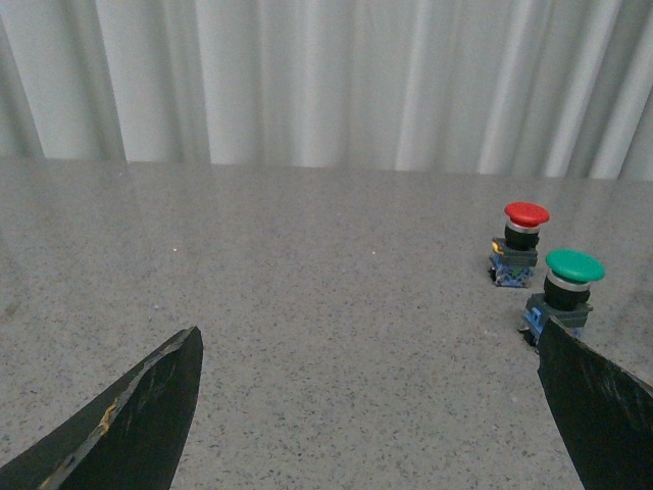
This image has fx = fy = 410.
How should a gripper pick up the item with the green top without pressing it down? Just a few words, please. Grip its base from the sides.
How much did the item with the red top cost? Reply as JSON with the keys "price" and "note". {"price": null, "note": "The price can't be told from the photo."}
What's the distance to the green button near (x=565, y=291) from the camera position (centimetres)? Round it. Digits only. 29
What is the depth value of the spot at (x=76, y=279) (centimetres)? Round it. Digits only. 38
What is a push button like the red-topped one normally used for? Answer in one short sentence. It is normally pressed to switch an electrical circuit, such as to stop a machine.
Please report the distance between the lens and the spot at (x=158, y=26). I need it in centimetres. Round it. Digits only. 61
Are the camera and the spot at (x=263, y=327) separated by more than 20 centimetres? yes
